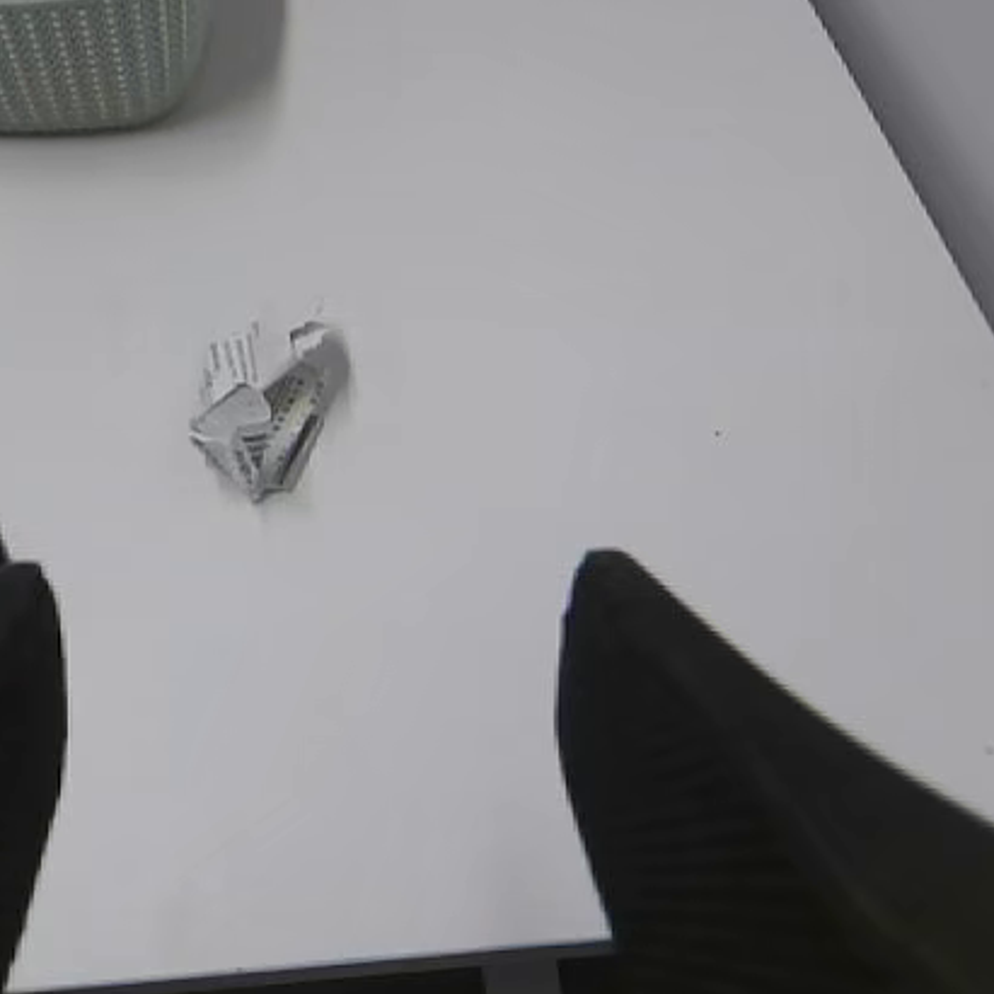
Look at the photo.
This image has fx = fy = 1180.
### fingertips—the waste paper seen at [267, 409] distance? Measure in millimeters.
278 millimetres.

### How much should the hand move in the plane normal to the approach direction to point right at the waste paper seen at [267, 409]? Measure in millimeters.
Left by 12 millimetres; down by 94 millimetres.

